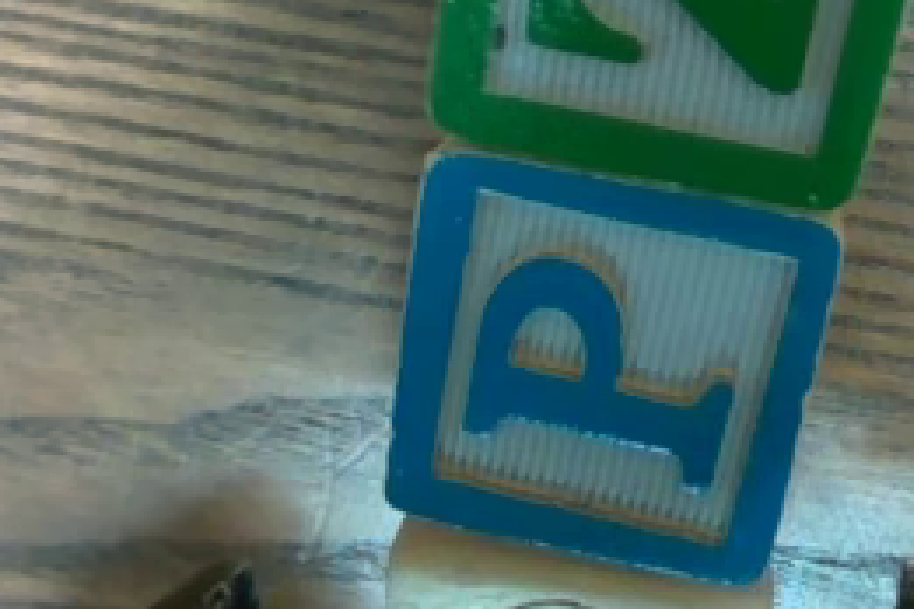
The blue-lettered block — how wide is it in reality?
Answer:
Roughly 3cm
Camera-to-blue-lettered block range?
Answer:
Roughly 8cm
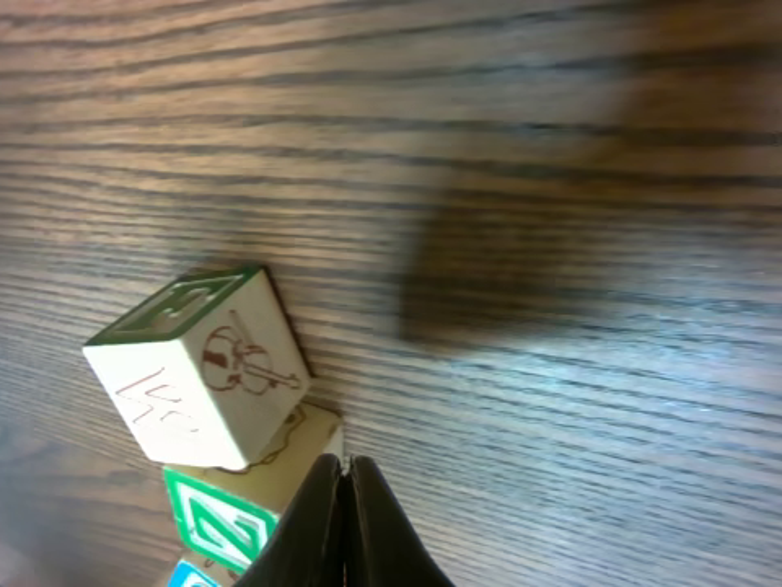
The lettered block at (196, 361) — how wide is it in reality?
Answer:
Roughly 4cm
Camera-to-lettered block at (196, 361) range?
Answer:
Roughly 9cm
